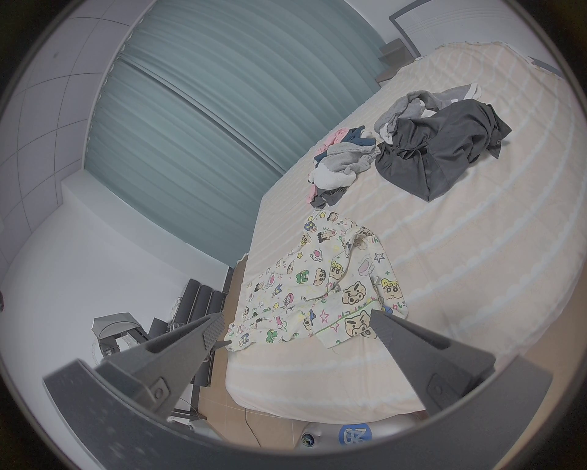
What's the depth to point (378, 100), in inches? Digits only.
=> 29.5
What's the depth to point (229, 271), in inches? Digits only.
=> 94.7
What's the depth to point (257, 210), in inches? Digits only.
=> 74.3
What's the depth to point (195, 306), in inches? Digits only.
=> 65.2
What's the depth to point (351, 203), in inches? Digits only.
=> 18.7
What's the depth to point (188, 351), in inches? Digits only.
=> 2.1
